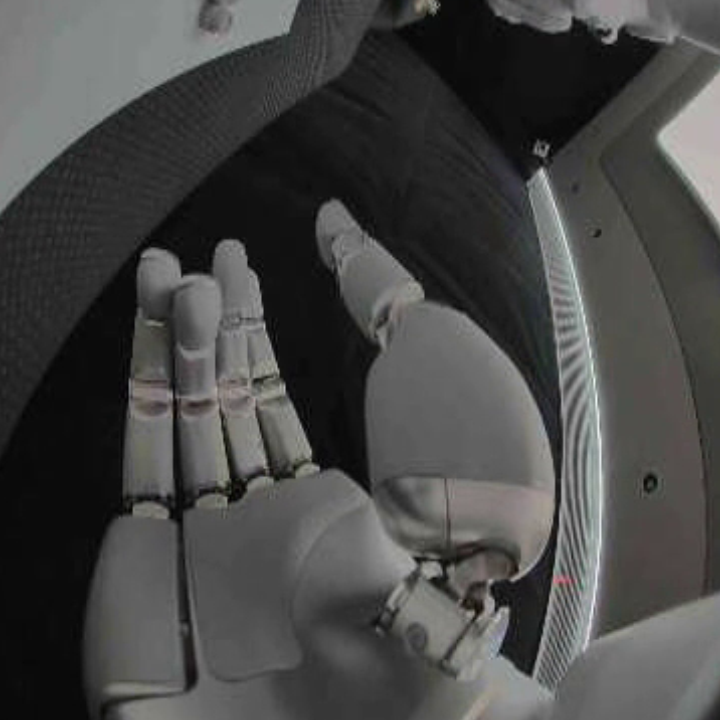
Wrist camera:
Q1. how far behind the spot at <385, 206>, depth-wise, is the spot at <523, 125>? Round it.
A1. The additional distance from the camera to the spot at <523, 125>, beyond the spot at <385, 206>, is 76 cm.

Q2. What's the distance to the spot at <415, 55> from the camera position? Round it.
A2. Seen from the camera, the spot at <415, 55> lies at a depth of 107 cm.

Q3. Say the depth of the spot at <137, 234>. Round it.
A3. The distance between the lens and the spot at <137, 234> is 17 cm.

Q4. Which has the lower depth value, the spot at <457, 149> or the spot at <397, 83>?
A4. The nearer to the camera, of the spot at <457, 149> and the spot at <397, 83>, is the spot at <397, 83>.

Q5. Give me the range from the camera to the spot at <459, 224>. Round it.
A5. Relative to the camera, the spot at <459, 224> sits at a depth of 100 cm.

